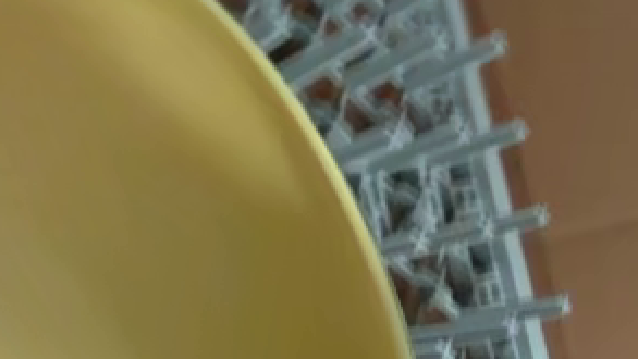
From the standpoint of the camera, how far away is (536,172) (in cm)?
52.8

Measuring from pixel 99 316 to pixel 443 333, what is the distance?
0.286 meters

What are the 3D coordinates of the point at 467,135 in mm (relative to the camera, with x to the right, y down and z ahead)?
(98, -29, 459)

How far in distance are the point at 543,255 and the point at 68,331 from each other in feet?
1.430

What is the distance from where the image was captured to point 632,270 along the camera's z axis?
0.478 m

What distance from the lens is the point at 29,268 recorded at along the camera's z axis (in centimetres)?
15.7

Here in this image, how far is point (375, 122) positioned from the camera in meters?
0.443

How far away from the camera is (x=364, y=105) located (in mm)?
432

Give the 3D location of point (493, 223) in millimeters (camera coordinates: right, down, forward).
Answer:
(109, 27, 429)

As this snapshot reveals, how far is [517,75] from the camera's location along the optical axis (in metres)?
0.536

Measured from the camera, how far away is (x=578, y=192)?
50.5 cm

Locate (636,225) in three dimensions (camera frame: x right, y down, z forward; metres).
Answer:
(0.225, 0.032, 0.474)

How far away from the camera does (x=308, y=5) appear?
437 millimetres

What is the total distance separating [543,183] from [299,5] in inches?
9.04

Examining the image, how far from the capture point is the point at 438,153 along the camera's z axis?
44.8 cm

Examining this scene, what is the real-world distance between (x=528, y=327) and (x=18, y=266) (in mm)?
395
